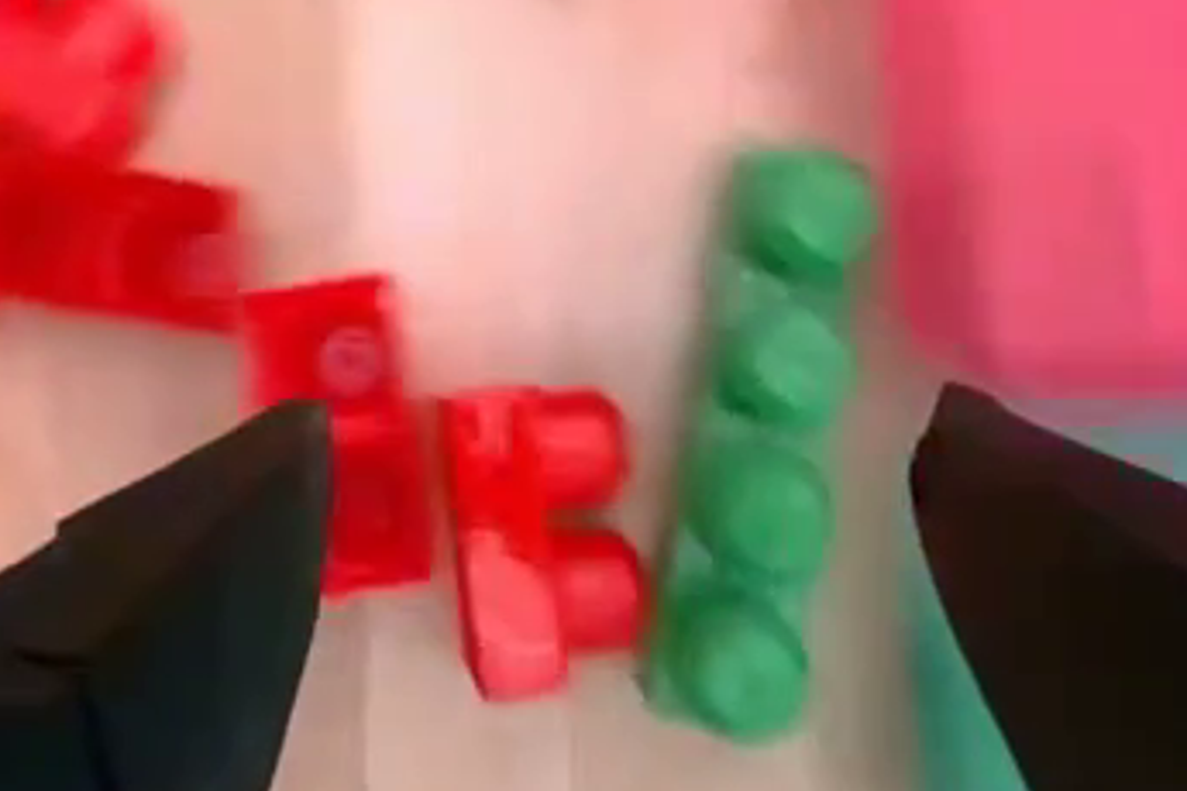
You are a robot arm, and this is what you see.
### what depth is the long green block at pixel [765, 438] at
Options: 7 centimeters | 13 centimeters | 4 centimeters | 23 centimeters
23 centimeters

### How wide is the long green block at pixel [765, 438], so I know how far to open the claw?
Options: 3 centimeters | 2 centimeters
3 centimeters

### How long do you think the long green block at pixel [765, 438] is?
Options: 25 centimeters | 106 centimeters | 52 centimeters | 12 centimeters
12 centimeters

